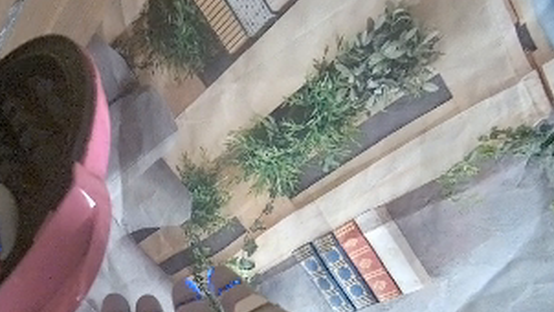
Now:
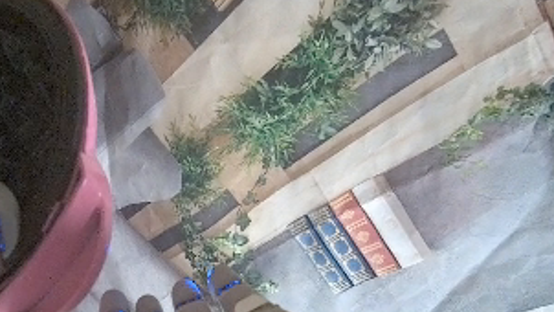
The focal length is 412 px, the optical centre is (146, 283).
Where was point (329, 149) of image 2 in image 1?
[333, 181]
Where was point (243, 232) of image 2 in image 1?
[250, 257]
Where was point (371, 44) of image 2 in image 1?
[372, 86]
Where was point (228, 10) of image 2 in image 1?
[238, 52]
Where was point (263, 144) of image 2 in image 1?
[270, 175]
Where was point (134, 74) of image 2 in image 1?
[149, 108]
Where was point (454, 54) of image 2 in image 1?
[449, 96]
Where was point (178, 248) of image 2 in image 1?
[187, 272]
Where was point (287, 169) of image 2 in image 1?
[292, 199]
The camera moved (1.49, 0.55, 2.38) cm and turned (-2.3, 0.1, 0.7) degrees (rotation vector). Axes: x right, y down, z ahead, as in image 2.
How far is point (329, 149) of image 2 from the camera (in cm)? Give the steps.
Same point in image 1: (333, 181)
Lens distortion: small, but non-square pixels can throw off triangulation
Estimated depth ≈ 52.9 cm
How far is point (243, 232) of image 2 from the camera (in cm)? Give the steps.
Same point in image 1: (250, 257)
Lens distortion: small
Without the rotation = (250, 257) rotated by (2.3, -0.1, -0.7) degrees = (249, 239)
Disparity in y = 239 − 232 = 7 px, too small to triangulate
Estimated depth ≈ 62.6 cm
